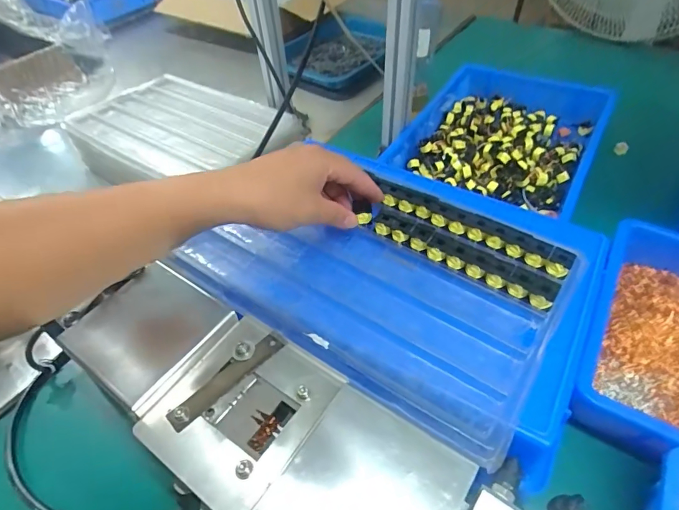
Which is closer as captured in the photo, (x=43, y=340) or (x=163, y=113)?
(x=43, y=340)

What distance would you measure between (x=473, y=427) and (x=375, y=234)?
0.182m

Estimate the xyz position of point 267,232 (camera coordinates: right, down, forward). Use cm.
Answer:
(-6.9, -2.2, 40.3)

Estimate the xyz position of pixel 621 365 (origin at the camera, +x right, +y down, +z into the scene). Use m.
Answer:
(0.264, 0.104, 0.396)

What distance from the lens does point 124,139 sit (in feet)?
2.090

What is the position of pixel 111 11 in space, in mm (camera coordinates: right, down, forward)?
(-601, -643, 1116)

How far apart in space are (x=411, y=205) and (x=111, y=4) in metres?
1.145

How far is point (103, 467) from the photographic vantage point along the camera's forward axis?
1.250 feet

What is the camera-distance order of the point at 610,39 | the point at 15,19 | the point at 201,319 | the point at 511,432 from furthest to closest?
the point at 15,19, the point at 610,39, the point at 201,319, the point at 511,432

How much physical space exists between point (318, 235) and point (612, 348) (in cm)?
30.4

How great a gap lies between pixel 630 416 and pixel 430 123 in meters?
0.492

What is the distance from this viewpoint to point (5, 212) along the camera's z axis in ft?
0.882

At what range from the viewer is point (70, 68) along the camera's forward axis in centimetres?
87.0

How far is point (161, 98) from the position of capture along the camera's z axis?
2.361ft

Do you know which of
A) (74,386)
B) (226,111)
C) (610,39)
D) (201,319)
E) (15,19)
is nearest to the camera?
(201,319)

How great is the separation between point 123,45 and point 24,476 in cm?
103.8

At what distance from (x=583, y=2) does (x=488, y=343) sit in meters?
0.900

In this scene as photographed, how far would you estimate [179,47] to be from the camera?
3.604ft

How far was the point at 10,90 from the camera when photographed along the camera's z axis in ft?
2.759

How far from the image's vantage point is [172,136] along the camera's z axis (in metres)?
0.630

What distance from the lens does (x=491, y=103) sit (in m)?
0.721

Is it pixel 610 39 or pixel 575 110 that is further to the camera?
pixel 610 39

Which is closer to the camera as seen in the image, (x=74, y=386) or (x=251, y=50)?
(x=74, y=386)
